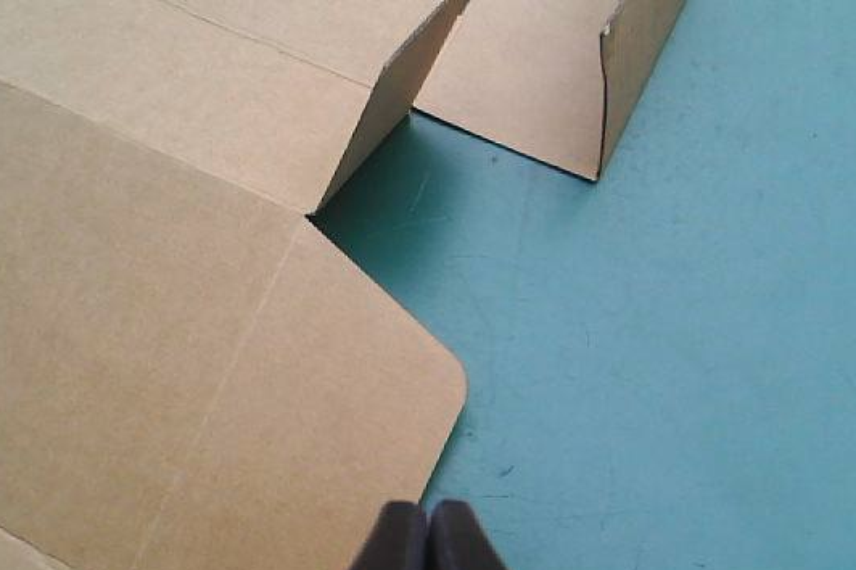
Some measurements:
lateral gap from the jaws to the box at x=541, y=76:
0.06 m to the right
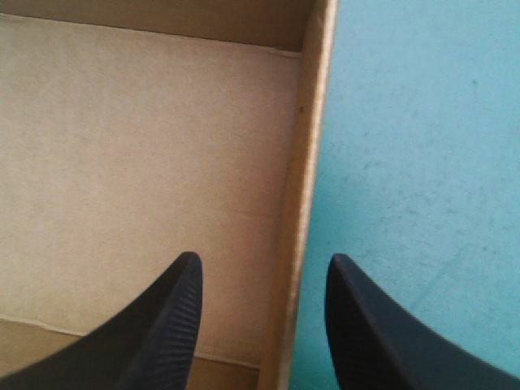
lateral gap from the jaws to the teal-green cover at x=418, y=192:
0.08 m to the right
